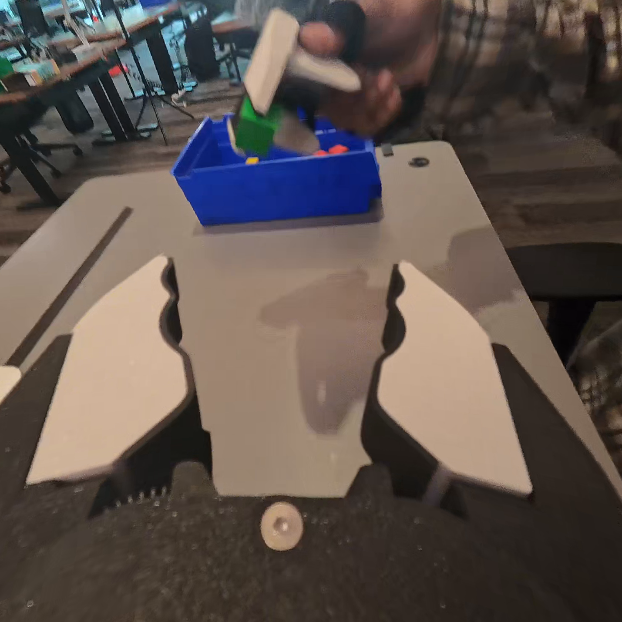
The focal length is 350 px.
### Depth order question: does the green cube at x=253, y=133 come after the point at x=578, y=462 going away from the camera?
Yes

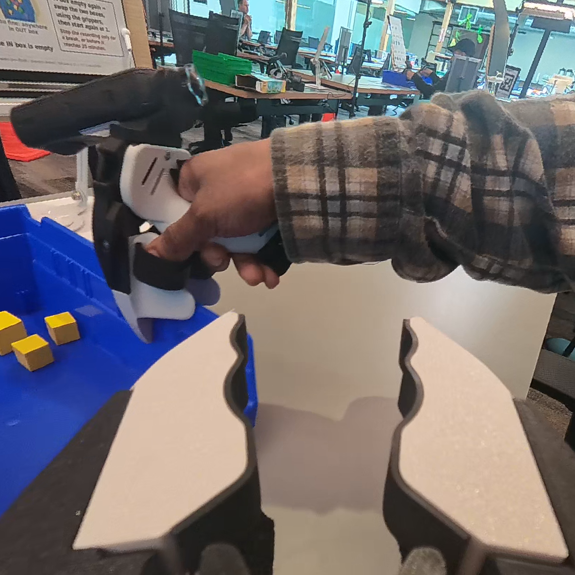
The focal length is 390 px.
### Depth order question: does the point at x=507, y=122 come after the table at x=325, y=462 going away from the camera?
No

